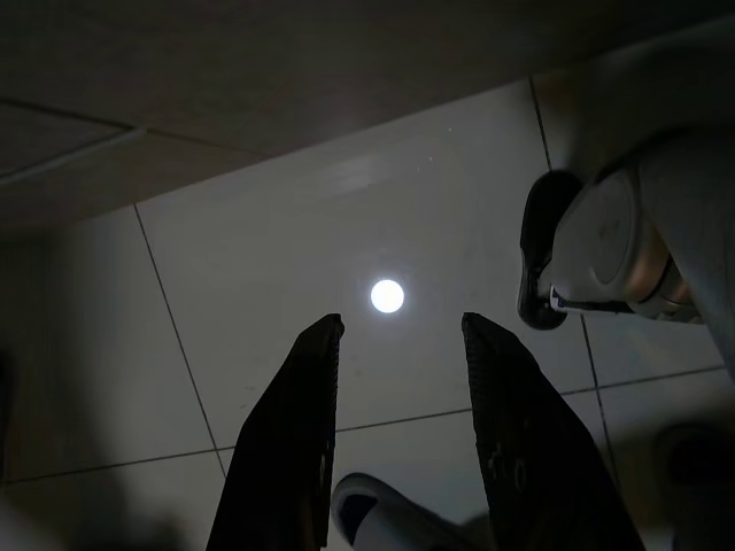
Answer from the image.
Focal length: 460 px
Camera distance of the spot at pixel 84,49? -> 0.184 m
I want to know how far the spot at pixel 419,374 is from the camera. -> 0.657 m
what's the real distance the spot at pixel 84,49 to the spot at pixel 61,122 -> 0.095 m
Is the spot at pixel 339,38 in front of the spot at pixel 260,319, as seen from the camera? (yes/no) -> yes
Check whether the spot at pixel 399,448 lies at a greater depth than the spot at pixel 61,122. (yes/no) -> yes
